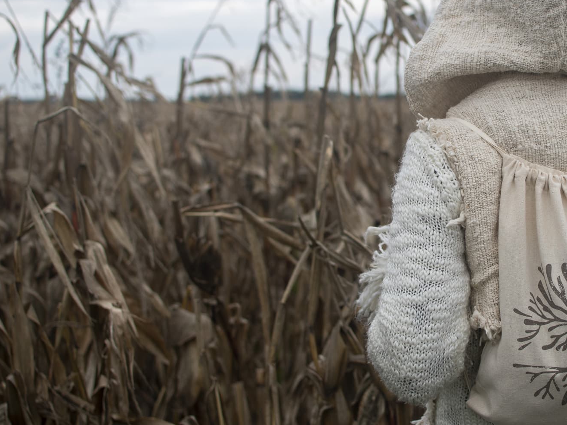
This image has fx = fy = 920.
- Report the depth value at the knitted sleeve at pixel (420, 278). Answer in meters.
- 1.208 m
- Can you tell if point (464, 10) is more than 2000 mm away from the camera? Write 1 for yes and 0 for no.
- 0
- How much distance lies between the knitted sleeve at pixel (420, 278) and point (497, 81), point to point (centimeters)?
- 30.1 cm
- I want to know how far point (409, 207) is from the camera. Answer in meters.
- 1.238 m
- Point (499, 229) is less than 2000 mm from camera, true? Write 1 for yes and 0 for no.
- 1
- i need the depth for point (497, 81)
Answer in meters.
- 1.292 m
